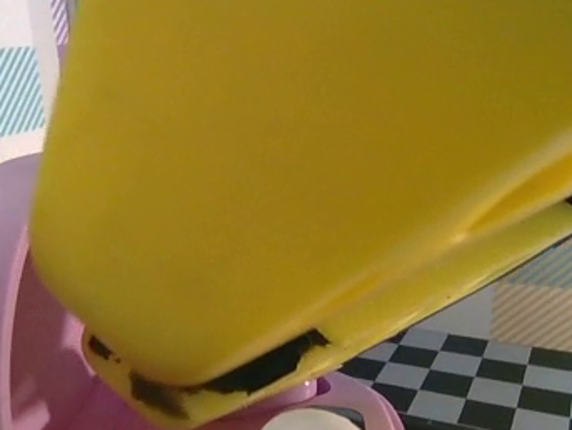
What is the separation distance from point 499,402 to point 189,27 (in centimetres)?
55.9

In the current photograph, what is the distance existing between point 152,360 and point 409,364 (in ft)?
1.938

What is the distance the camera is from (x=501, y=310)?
713 mm

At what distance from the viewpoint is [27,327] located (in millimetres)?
73

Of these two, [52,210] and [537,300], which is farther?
[537,300]

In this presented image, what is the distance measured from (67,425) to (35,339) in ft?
0.041

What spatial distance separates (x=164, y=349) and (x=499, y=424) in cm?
52.2

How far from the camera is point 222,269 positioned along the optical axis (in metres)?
0.037

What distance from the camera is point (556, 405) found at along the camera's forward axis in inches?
20.87

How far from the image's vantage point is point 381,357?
24.46 inches

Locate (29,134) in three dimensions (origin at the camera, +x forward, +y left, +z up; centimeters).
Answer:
(72.0, 28.5, 8.9)

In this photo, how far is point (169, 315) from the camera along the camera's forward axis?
0.039 metres

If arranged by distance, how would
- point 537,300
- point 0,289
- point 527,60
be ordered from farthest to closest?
point 537,300 > point 0,289 > point 527,60

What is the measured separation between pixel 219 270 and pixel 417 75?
15 mm

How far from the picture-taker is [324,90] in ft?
0.110

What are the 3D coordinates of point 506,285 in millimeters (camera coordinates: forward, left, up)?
(705, -233, -76)

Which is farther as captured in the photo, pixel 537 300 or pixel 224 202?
pixel 537 300

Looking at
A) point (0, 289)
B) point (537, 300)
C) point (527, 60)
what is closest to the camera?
point (527, 60)

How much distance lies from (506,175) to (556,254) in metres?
0.702

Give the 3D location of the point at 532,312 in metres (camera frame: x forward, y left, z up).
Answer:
(0.701, -0.260, -0.104)

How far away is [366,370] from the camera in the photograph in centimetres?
59.6

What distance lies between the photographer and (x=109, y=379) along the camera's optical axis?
66mm

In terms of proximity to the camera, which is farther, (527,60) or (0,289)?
(0,289)
